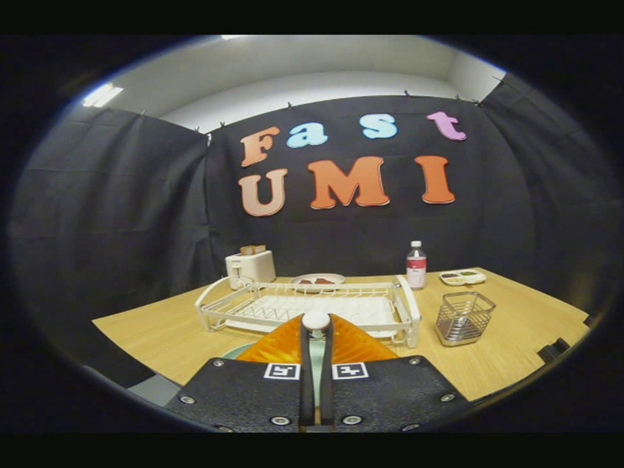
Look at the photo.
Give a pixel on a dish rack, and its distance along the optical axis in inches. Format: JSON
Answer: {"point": [308, 305], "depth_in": 20}
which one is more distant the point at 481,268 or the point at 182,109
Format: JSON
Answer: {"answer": "point at 182,109"}
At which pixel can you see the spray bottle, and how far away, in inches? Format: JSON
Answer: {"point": null, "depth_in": null}
